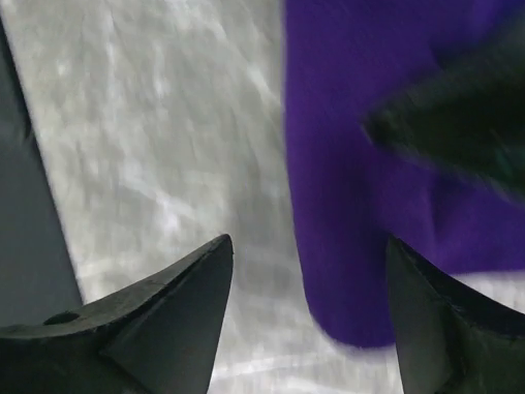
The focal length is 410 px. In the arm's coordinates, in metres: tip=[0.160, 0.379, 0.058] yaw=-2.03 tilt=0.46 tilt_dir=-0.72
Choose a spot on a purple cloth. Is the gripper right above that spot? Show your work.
Purple cloth: at (373, 13)
Where the gripper would land: (300, 205)
Error right in the image ≈ 0.031 m
Error up in the image ≈ 0.078 m
Image right, in the arm's axes = (cos(yaw), sin(yaw)) = (cos(-2.03), sin(-2.03)) = (-0.443, -0.896)
Image up, in the arm's axes = (-sin(yaw), cos(yaw)) = (0.896, -0.443)
Move = error right × image right + error up × image up = 0.031 × (-0.443, -0.896) + 0.078 × (0.896, -0.443) = (0.056, -0.062) m
Goal = tip + move = (0.160, 0.379) + (0.056, -0.062) = (0.216, 0.317) m
Length of the move = √(0.056² + (-0.062)²) = 0.084 m
Lined up (within 0.02 m)? 0.084 ≥ 0.02, so no
